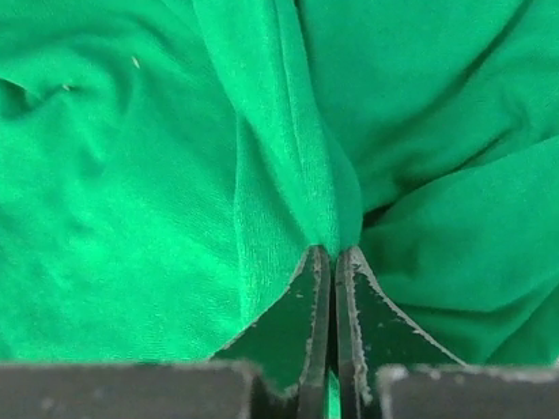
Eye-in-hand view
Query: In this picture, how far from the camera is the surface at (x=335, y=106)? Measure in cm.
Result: 17.8
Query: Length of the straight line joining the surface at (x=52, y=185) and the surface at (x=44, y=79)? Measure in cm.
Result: 3.9
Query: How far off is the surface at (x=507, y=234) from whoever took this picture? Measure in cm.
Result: 16.7
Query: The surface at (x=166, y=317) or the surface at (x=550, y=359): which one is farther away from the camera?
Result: surface at (x=166, y=317)
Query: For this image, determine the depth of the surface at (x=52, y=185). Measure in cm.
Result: 22.1
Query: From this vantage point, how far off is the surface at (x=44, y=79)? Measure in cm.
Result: 22.2
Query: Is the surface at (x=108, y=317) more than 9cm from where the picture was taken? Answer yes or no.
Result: Yes
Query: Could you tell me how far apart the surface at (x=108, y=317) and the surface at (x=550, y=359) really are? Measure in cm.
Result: 14.8
